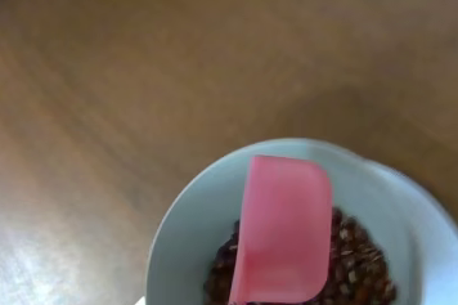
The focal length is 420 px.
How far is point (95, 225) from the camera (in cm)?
33.2
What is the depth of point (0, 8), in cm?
55.0
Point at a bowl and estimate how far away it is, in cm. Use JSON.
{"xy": [202, 214], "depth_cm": 21.3}
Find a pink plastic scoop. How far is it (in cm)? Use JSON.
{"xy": [283, 255], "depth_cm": 11.0}
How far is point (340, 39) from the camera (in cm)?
31.8
